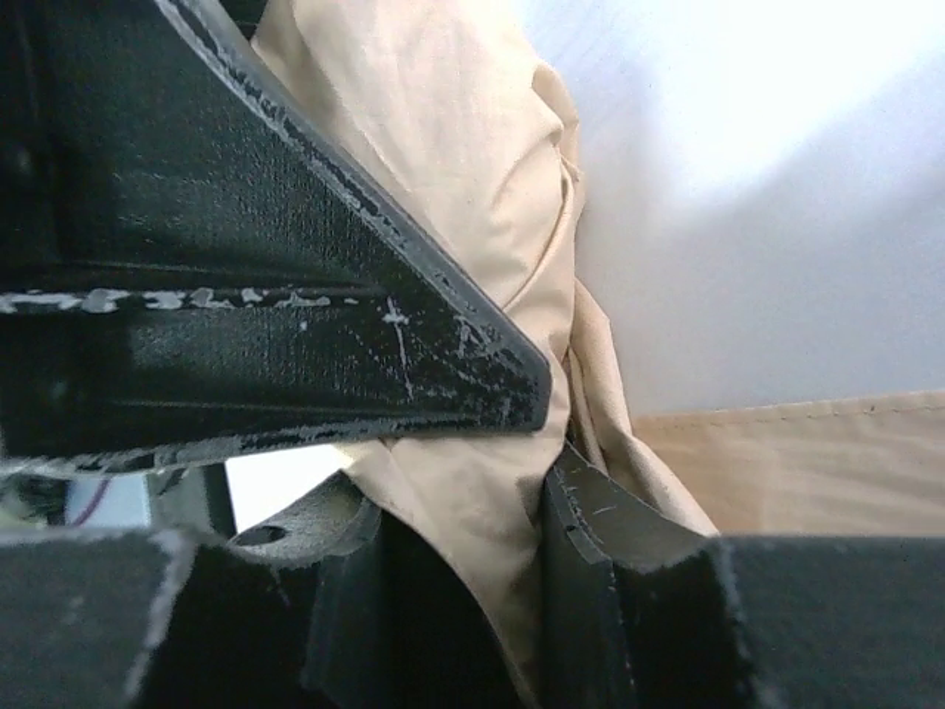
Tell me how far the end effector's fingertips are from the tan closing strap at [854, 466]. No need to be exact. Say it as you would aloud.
eighty-three millimetres
